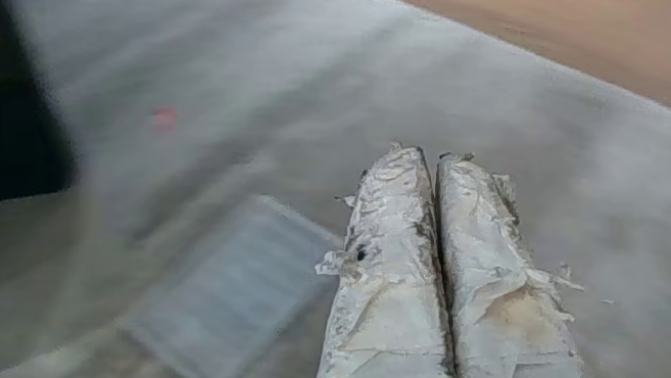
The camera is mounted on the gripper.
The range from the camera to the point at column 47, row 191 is 1091 mm.
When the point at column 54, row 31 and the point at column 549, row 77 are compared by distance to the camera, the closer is the point at column 549, row 77.
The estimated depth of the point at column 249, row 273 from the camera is 924 mm.
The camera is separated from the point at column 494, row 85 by 1138 mm.
